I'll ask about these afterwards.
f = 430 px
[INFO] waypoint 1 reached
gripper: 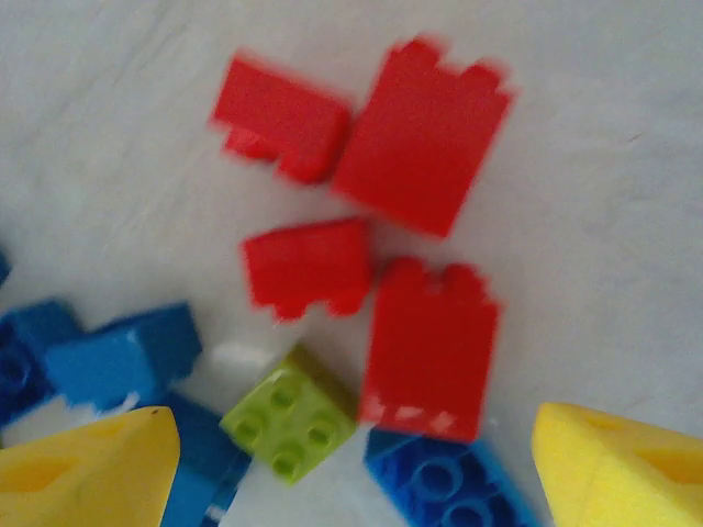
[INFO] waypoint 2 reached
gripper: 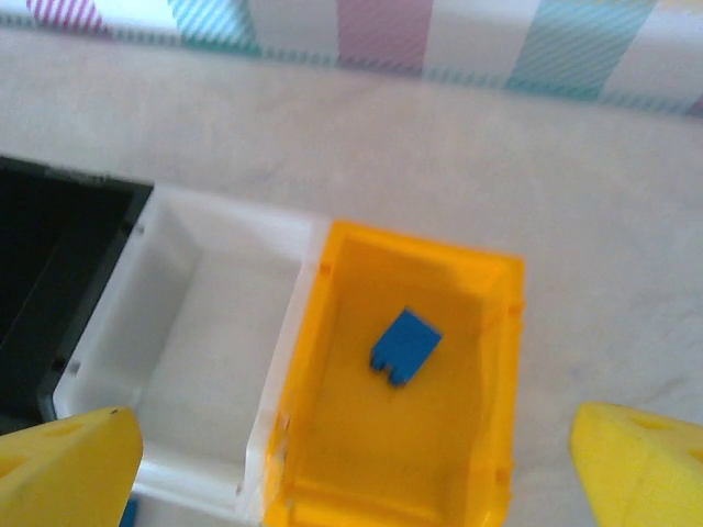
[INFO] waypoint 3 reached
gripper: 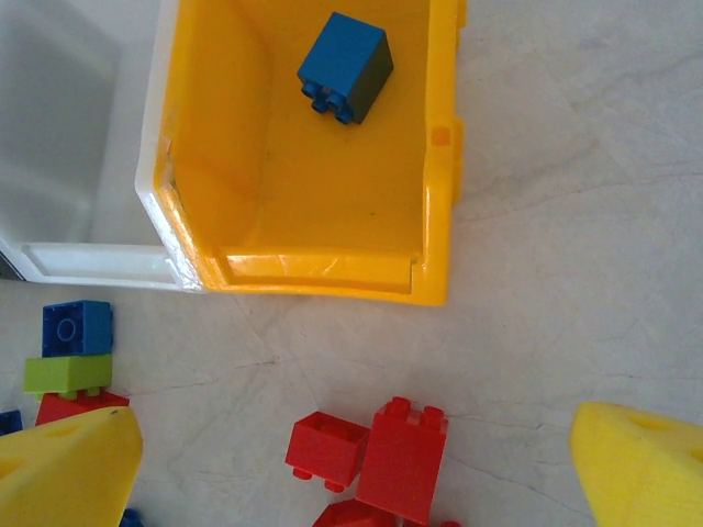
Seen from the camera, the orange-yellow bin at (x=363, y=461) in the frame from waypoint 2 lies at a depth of 11.2 inches.
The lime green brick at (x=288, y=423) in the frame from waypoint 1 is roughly 1.4 inches across.
